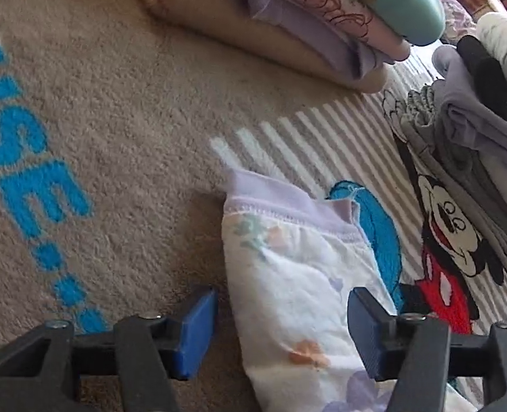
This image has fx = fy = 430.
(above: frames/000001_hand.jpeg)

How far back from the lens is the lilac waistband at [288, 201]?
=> 19.2 cm.
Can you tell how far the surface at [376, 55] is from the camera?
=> 33.0 cm.
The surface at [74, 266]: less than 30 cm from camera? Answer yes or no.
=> Yes.
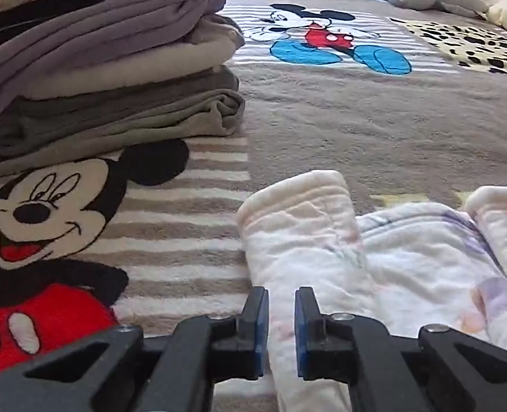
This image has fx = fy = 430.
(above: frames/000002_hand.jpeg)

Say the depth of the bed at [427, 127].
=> 36.7 cm.
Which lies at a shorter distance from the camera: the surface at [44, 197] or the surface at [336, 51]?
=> The surface at [44, 197].
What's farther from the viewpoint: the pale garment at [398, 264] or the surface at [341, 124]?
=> The surface at [341, 124].
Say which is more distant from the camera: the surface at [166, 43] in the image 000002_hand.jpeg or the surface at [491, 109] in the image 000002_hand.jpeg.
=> The surface at [491, 109] in the image 000002_hand.jpeg.
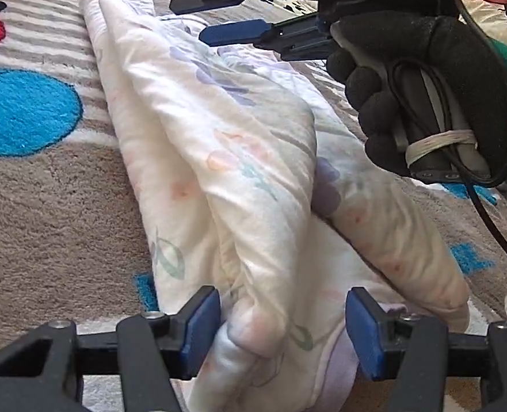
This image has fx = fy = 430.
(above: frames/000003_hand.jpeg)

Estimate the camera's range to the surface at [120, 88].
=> 22.0 cm.
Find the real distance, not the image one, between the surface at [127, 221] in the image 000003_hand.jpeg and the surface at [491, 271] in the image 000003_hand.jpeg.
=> 34.6 cm.
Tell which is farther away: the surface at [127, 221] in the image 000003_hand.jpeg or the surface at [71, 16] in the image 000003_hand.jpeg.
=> The surface at [71, 16] in the image 000003_hand.jpeg.
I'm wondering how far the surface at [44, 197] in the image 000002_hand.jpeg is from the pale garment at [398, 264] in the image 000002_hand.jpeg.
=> 23.3 cm.
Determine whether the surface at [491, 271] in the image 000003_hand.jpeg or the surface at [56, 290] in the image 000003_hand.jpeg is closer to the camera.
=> The surface at [56, 290] in the image 000003_hand.jpeg.
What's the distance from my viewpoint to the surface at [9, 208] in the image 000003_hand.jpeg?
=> 15.7 cm.
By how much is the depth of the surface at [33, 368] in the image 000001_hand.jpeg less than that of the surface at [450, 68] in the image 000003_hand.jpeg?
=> 10.4 cm.
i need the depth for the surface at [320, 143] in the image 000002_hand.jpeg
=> 33.7 cm.
